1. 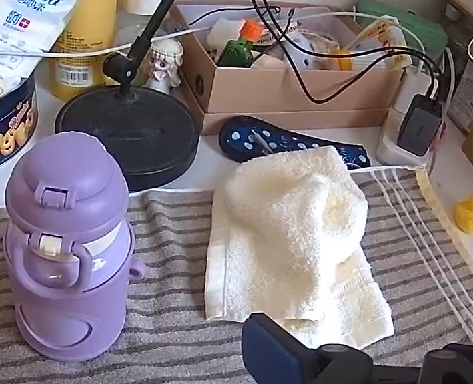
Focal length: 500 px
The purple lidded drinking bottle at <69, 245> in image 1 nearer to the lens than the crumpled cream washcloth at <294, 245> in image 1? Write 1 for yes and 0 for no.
1
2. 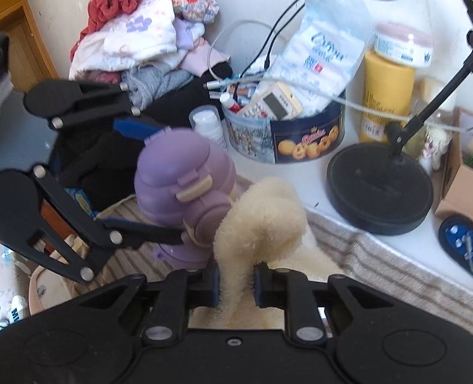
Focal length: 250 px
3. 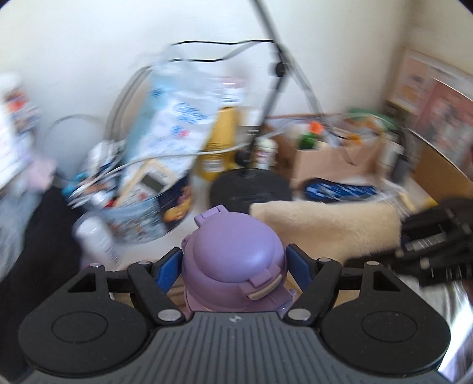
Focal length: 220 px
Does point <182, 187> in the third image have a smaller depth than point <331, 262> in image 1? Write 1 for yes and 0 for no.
1
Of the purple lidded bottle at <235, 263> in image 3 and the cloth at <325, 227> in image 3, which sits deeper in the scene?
The cloth.
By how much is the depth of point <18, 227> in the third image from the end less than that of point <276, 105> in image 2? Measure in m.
0.082 metres.
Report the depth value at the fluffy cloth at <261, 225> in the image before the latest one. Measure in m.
0.108 metres.
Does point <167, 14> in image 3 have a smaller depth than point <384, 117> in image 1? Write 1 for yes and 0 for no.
1
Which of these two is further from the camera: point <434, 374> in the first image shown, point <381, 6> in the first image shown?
Point <381, 6> in the first image shown.
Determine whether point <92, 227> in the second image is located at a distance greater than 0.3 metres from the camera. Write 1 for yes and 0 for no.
0
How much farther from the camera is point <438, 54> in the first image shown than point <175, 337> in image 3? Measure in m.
0.699 metres.
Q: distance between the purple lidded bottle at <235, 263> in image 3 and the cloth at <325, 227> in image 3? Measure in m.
0.091 metres.
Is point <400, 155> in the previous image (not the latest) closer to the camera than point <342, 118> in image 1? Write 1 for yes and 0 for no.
1
